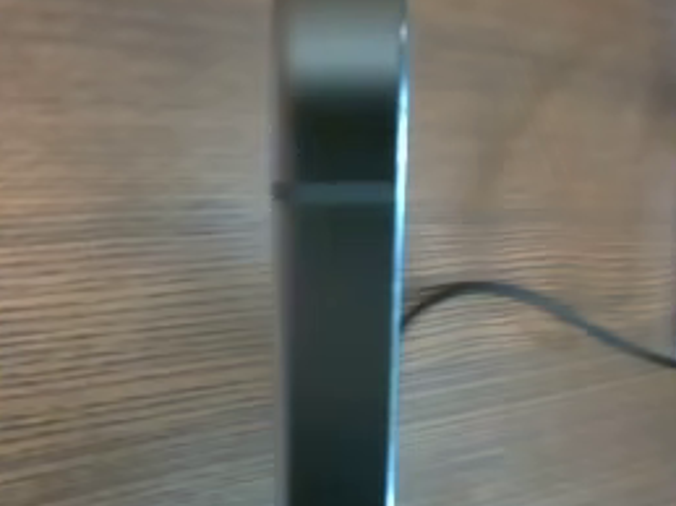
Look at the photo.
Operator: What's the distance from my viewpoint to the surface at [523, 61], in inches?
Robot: 12.9 inches
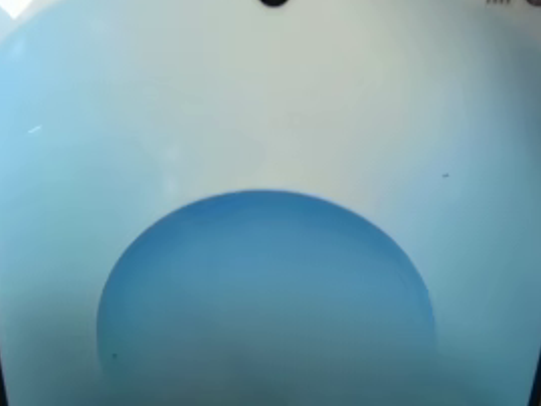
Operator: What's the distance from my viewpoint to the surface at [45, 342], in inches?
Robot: 3.0 inches
